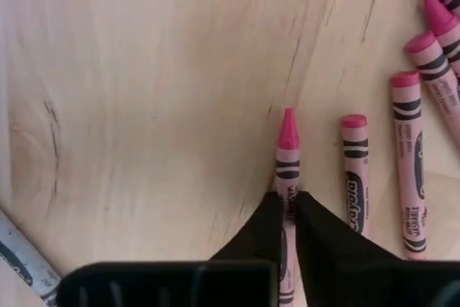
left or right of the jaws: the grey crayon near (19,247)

left

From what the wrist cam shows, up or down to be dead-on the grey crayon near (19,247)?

down

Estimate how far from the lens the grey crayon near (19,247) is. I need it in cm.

10.2

